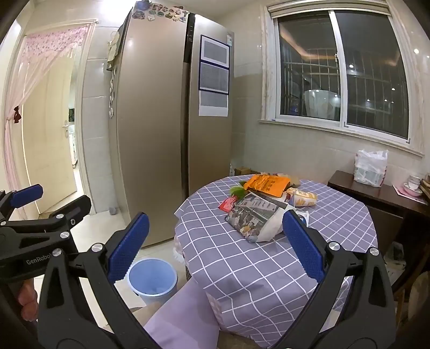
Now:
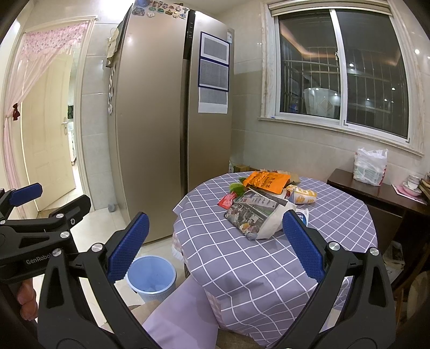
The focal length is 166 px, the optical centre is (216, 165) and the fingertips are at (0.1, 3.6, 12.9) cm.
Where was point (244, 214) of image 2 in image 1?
[244, 217]
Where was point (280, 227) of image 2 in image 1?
[280, 230]
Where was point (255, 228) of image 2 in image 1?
[256, 230]
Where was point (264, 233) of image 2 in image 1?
[264, 236]
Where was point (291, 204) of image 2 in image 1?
[292, 206]
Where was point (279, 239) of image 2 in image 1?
[279, 241]
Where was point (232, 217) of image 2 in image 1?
[232, 220]
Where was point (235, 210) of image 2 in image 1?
[235, 214]
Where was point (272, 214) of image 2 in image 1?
[272, 217]
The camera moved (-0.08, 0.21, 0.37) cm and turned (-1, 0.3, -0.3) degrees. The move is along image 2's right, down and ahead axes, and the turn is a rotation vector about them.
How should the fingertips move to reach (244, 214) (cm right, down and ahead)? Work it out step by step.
Match in image 1: (244, 217)
Lens distortion: small
With the camera's turn undone = (244, 217) rotated by (1, -0.3, 0.3) degrees = (243, 214)
Disparity in x = 243 − 244 = -1 px, too small to triangulate
Estimated depth ≈ 33.4 cm
Right of the camera ≈ 6.0 cm
Down from the camera ≈ 10.4 cm
From the fingertips = (right, down, depth) − fingertips = (6.0, 10.4, 33.4) − (0.1, 3.6, 12.9) = (5.9, 6.8, 20.5) cm
Between the fingers? no
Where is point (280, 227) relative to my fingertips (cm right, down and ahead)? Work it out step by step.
Match in image 1: (280, 230)
Lens distortion: too large to triangulate
Estimated depth ≈ 27.6 cm
Right of the camera ≈ 11.9 cm
Down from the camera ≈ 11.6 cm
From the fingertips = (right, down, depth) − fingertips = (11.9, 11.6, 27.6) − (0.1, 3.6, 12.9) = (11.8, 8.0, 14.7) cm
Between the fingers? no
